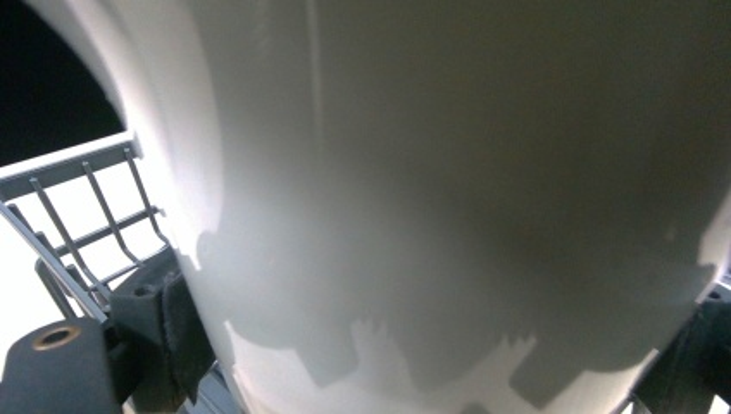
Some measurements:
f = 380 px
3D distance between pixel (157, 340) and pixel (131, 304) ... 0.3in
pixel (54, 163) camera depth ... 6.7in
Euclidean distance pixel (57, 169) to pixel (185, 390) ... 6.1in
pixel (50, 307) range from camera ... 9.0in
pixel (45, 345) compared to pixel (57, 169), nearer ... Pixel (45, 345)
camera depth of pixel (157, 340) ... 2.6in
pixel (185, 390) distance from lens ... 2.8in
